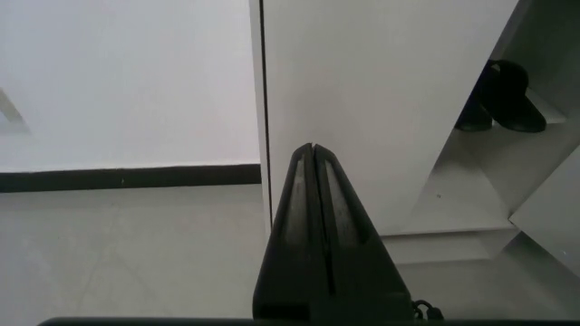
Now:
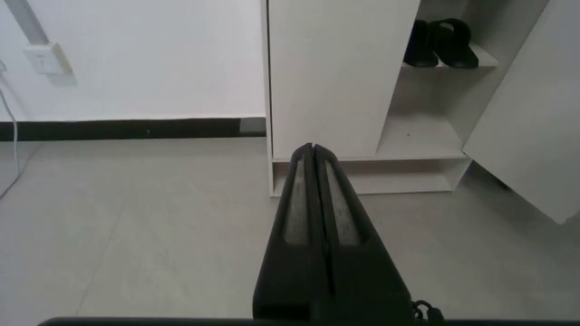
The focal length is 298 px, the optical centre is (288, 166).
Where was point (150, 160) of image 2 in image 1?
[123, 220]
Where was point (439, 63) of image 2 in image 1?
[492, 124]
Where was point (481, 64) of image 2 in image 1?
[547, 125]
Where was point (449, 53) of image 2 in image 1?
[502, 108]
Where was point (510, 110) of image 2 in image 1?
out of view
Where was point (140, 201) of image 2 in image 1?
[108, 279]
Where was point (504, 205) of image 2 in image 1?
[556, 278]
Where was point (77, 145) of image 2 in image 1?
[37, 198]
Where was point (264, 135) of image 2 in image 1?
[260, 183]
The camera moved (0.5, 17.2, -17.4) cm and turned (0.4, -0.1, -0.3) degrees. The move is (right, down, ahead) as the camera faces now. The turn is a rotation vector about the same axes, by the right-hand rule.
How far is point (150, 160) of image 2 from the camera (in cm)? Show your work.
Same point in image 1: (123, 220)
Lens distortion: small
With the camera's turn undone = (123, 220) rotated by (-0.4, 0.1, 0.3) degrees = (123, 221)
Parallax in y = 221 - 160 = 61 px
Pixels from centre = 221 - 166 = 55 px
Depth = (focal length × move down - pixels from centre × move ahead) / parallax = (298 × 17.2 - 55 × (-17.4)) / 61 = (5125.6 - (-957)) / 61 = 6082.6 / 61 = 99.7 cm
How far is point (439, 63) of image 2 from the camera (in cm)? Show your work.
Same point in image 1: (492, 124)
Lens distortion: small
With the camera's turn undone = (492, 124) rotated by (-0.4, 0.1, 0.3) degrees = (493, 127)
Parallax in y = 127 - 63 = 64 px
Pixels from centre = 127 - 166 = -39 px
Depth = (focal length × move down - pixels from centre × move ahead) / parallax = (298 × 17.2 - (-39) × (-17.4)) / 64 = (5125.6 - 678.6) / 64 = 4447 / 64 = 69.5 cm
